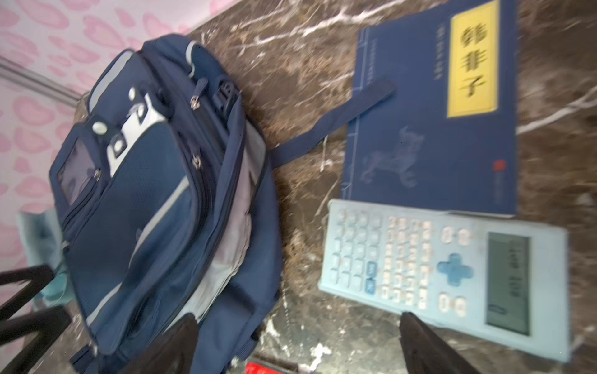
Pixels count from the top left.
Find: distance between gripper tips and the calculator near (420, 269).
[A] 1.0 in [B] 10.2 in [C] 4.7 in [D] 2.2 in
C
